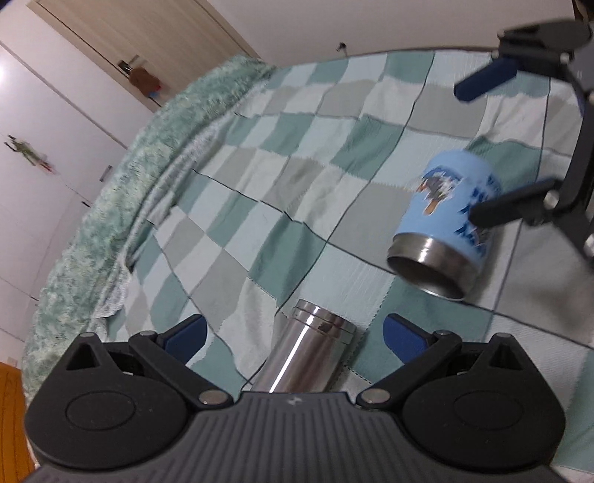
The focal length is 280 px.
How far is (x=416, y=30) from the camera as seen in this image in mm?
1037

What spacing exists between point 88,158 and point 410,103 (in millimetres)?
1827

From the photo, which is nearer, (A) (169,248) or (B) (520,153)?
(B) (520,153)

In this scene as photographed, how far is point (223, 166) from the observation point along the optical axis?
1.972 ft

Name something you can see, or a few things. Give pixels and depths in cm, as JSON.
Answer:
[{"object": "steel cup", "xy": [308, 353], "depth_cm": 22.4}]

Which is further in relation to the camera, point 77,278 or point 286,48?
point 286,48

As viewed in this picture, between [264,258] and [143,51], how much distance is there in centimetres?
189.2

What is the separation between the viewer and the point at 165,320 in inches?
17.33

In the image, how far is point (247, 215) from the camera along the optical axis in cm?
44.9

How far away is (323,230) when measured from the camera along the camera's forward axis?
34.1 cm

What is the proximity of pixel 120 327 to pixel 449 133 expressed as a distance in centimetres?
74.2

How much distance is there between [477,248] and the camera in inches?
6.71

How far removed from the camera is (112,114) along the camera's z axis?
4.441ft

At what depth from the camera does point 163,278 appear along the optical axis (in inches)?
20.03

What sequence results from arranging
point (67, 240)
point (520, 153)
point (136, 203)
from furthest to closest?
1. point (67, 240)
2. point (136, 203)
3. point (520, 153)

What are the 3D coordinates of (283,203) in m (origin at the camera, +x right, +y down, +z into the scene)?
(-0.018, -0.067, 0.413)

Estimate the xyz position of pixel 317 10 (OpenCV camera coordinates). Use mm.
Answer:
(134, -1435, 1220)

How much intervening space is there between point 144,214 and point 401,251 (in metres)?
0.667
